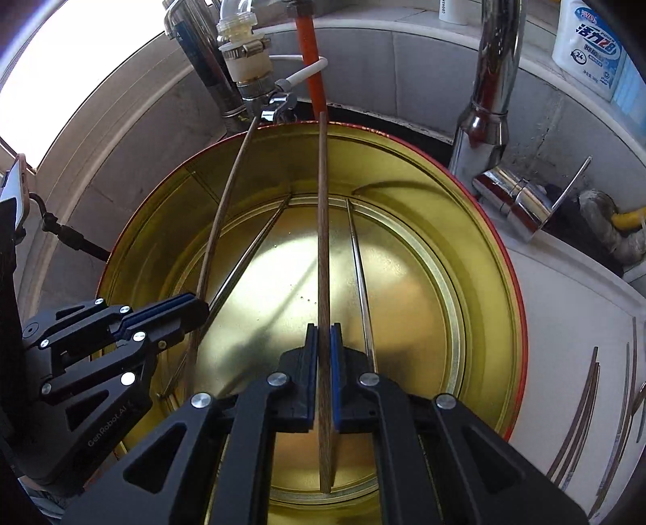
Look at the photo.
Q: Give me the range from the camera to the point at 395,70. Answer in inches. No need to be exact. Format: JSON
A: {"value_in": 9}
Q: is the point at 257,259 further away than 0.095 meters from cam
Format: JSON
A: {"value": true}
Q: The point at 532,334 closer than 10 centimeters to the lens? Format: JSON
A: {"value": false}
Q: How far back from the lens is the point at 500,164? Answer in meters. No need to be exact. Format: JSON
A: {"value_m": 0.15}
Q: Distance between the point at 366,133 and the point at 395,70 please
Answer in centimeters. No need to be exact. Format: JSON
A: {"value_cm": 21}
